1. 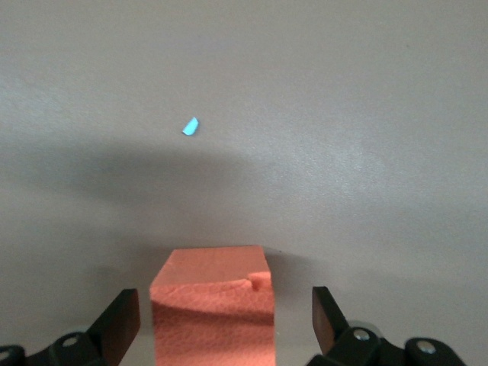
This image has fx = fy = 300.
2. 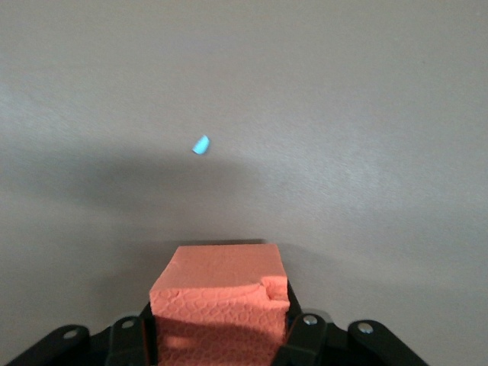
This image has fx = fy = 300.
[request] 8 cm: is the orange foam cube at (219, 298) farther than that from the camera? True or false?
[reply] true
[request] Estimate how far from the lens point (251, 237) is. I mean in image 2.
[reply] I'd say 18.9 cm.
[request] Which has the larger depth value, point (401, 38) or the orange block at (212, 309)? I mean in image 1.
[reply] The more distant is point (401, 38).
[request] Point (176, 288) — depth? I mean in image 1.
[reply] Depth: 14.3 cm.
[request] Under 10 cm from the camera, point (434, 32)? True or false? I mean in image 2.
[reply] false
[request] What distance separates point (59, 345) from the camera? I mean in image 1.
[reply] I'd estimate 10.0 cm.
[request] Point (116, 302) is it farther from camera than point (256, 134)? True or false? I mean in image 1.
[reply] false
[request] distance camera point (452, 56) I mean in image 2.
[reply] About 18.8 cm from the camera.
